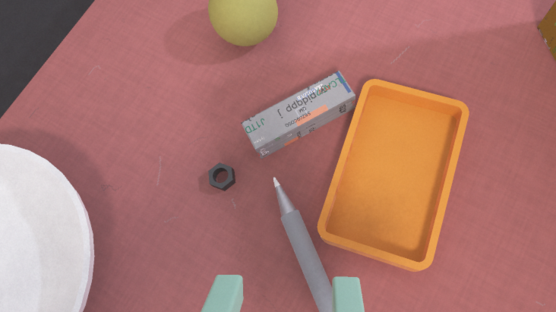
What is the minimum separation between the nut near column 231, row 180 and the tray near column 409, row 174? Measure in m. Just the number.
0.052
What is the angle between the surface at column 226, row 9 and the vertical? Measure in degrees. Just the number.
54
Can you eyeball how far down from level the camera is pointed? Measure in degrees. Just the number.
70
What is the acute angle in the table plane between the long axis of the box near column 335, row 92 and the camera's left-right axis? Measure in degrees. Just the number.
27
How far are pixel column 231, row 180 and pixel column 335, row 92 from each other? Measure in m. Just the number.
0.073
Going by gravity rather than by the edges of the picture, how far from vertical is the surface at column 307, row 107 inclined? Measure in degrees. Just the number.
90
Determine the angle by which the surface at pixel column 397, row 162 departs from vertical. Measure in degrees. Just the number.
90
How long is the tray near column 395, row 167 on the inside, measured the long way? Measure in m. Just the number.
0.084
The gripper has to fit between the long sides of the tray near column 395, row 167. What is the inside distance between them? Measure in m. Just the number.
0.050
